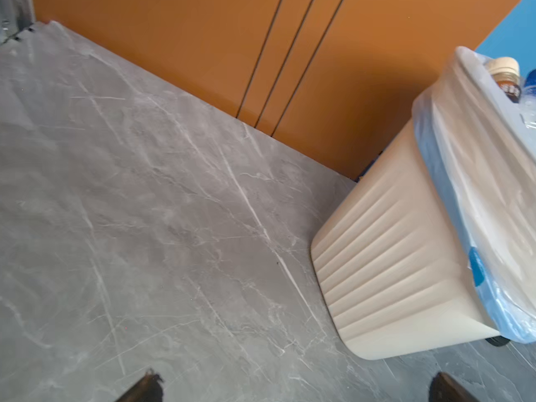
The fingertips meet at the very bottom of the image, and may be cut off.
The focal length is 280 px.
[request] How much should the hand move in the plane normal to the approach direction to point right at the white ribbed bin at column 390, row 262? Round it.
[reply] Right 10cm / down 7cm
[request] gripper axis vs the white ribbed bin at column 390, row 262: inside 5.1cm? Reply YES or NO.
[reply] NO
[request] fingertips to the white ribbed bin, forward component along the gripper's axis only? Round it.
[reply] Around 19cm
